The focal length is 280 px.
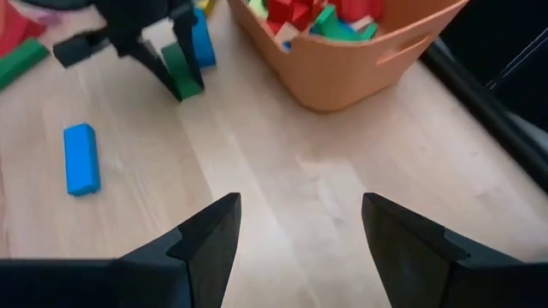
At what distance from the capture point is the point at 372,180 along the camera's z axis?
0.929ft

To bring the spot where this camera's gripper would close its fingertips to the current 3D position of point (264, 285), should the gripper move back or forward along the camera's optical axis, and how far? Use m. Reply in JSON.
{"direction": "forward", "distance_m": 0.134}

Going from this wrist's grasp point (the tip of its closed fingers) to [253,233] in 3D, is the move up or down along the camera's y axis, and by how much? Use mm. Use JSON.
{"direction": "down", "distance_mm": 55}

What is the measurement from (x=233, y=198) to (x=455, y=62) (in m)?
0.349

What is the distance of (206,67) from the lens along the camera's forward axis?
34.7cm

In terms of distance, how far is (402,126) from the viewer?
310 mm

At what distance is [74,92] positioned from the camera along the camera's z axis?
1.085ft

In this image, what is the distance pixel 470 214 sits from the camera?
0.881 feet

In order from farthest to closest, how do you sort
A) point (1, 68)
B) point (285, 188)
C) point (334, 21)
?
1. point (1, 68)
2. point (334, 21)
3. point (285, 188)

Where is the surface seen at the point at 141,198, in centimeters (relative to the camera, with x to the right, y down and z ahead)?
(-13.4, 4.4, 27.6)

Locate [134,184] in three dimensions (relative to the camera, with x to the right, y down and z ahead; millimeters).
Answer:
(-145, 30, 282)

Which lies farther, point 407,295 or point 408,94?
point 408,94

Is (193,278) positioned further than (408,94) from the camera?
No

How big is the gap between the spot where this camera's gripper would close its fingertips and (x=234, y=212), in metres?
0.030

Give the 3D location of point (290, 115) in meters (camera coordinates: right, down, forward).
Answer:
(0.017, -0.046, 0.317)

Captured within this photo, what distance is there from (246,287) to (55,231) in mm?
190

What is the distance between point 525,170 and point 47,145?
0.510 meters

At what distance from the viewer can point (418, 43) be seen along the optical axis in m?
0.260

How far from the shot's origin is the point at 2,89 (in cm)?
33.2

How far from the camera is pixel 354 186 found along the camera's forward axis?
281 mm

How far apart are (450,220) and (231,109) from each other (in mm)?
255

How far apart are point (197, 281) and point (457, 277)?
0.186ft

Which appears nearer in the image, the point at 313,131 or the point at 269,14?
the point at 313,131

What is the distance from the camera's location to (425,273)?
0.222 feet

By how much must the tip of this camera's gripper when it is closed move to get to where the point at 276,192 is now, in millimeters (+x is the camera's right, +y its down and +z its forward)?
(-10, 19, 169)

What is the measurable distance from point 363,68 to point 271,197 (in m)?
0.146

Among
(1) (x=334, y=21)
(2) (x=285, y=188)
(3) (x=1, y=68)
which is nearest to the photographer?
(2) (x=285, y=188)
